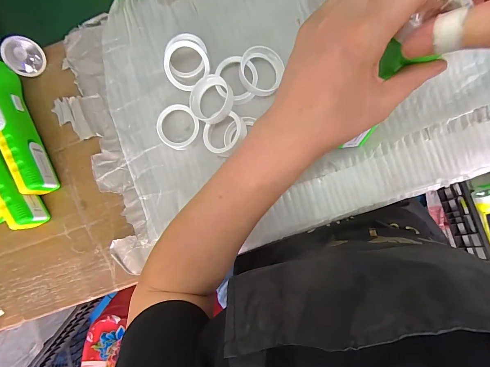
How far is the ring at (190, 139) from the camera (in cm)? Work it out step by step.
Edge pixels: (177, 103), (177, 150)
Actual size ~ 5.6 cm
Size in the image = 150 - 103 = 47 px
Focal length ~ 280 px
Distance = focal length * actual size / size in the image = 280 * 5.6 / 47 = 33.4 cm
